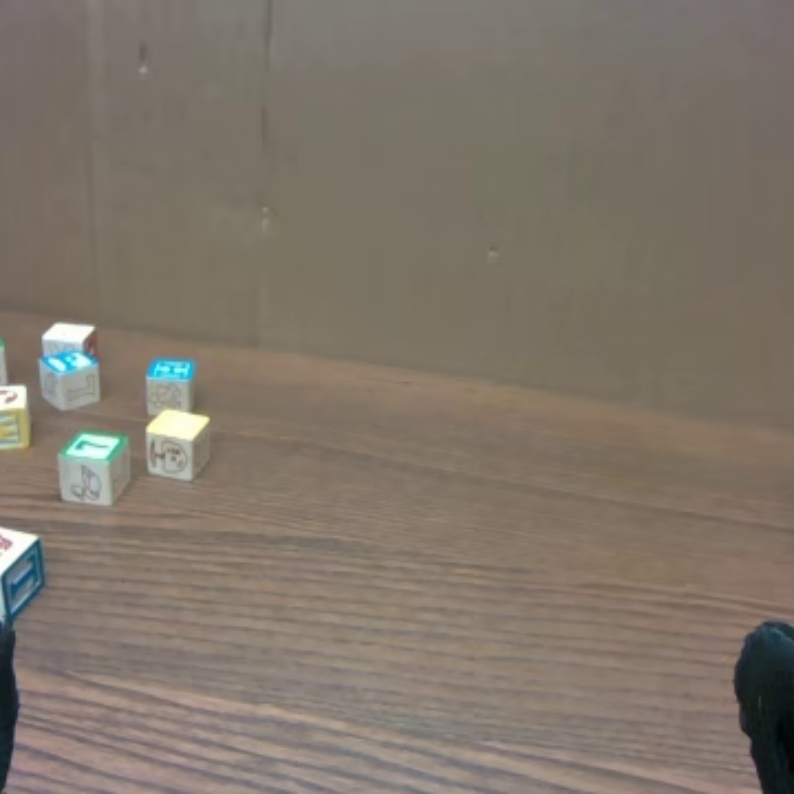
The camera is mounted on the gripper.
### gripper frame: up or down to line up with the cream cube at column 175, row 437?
Down.

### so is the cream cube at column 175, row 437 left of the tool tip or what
Yes.

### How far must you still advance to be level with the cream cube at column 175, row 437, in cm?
31.2 centimetres.

